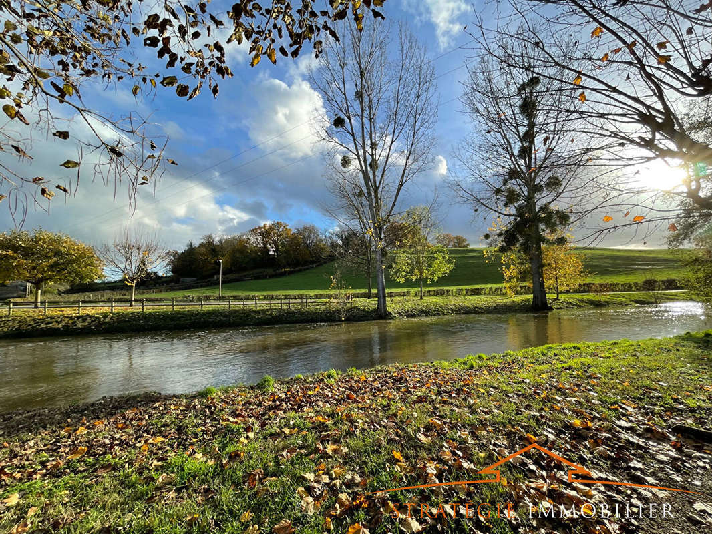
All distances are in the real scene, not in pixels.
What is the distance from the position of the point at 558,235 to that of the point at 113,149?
27.4 m

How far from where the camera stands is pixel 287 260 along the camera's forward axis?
218 ft

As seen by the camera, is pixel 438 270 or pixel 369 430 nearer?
pixel 369 430

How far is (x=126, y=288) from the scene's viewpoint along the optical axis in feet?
173

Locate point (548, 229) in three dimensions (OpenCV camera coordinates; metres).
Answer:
(10.47, -2.05, 15.99)

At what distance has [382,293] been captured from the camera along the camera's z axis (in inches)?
803

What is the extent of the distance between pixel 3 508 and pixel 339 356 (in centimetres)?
876

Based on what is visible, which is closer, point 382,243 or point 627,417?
point 627,417

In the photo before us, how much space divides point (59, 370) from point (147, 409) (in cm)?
773

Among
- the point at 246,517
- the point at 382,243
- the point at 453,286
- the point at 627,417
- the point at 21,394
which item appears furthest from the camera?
the point at 453,286

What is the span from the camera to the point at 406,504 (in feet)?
7.88

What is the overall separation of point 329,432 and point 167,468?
179 centimetres

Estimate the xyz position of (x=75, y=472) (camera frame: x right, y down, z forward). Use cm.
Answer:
(-305, 224, 320)

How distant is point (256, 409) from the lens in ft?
16.3

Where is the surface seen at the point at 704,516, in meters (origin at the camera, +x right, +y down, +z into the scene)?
(2.52, 1.80, 2.12)

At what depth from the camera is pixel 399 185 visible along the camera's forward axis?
18.8 meters

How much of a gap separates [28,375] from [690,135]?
55.5 feet

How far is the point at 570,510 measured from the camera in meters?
2.23

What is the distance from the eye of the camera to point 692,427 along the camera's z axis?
11.0 ft

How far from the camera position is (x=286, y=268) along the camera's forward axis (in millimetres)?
65375

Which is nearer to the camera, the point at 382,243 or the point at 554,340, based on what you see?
the point at 554,340

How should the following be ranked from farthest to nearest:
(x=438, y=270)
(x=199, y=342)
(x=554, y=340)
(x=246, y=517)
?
(x=438, y=270) → (x=199, y=342) → (x=554, y=340) → (x=246, y=517)

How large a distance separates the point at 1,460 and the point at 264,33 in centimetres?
570
